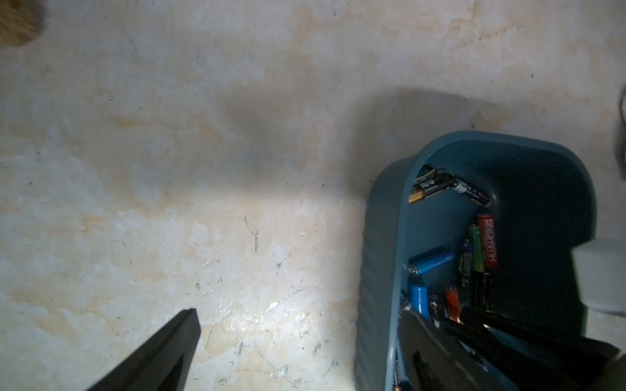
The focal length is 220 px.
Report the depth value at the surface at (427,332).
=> It's roughly 0.076 m from the lens.
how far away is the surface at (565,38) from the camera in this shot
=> Estimated at 0.236 m.
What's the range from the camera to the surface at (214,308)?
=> About 0.175 m from the camera.
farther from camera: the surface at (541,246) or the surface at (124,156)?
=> I'd go with the surface at (541,246).
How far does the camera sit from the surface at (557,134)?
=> Depth: 0.237 m.
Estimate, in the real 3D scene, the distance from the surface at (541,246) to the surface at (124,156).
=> They're about 0.342 m apart.
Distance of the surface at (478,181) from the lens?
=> The depth is 0.213 m.
